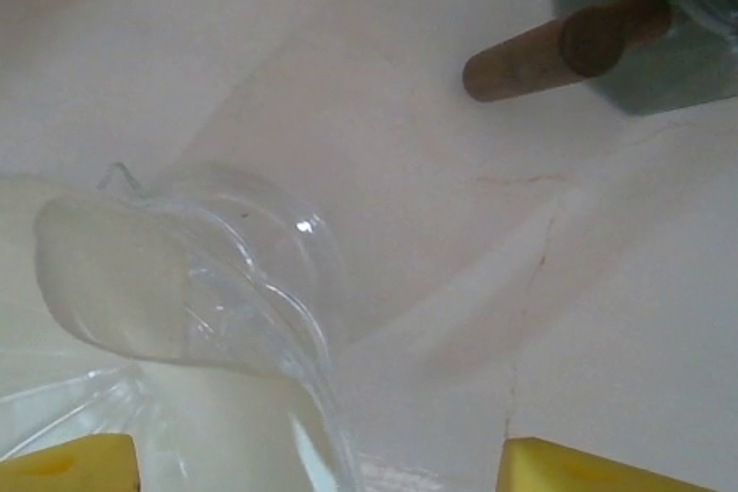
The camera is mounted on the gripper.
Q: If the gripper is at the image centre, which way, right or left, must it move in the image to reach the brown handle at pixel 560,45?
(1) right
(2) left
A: (1) right
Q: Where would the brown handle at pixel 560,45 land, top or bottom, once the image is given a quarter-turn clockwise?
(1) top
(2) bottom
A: (2) bottom
